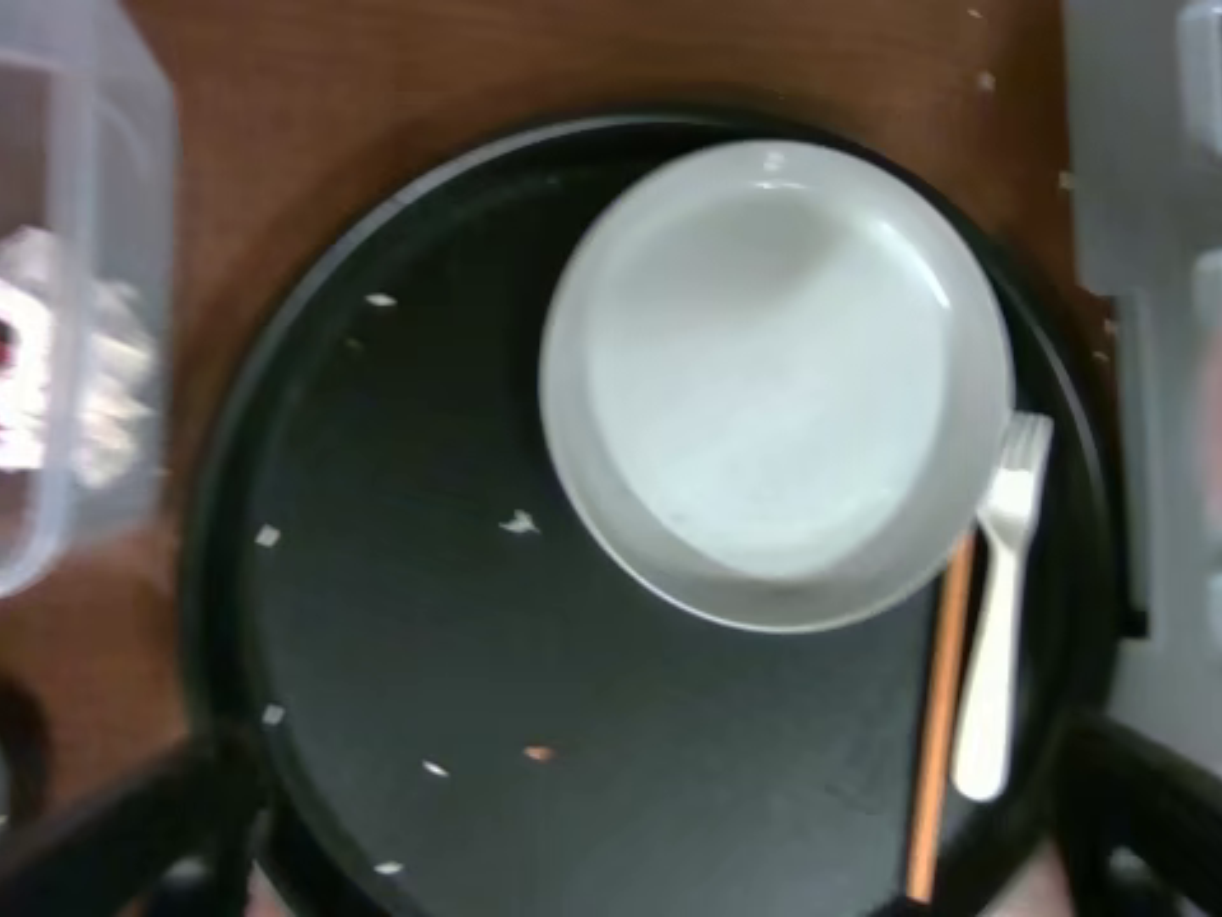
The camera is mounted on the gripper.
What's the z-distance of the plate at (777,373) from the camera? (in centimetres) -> 33.5 centimetres
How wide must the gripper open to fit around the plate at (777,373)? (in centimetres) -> 18.5 centimetres
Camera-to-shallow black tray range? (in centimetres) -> 30.8 centimetres
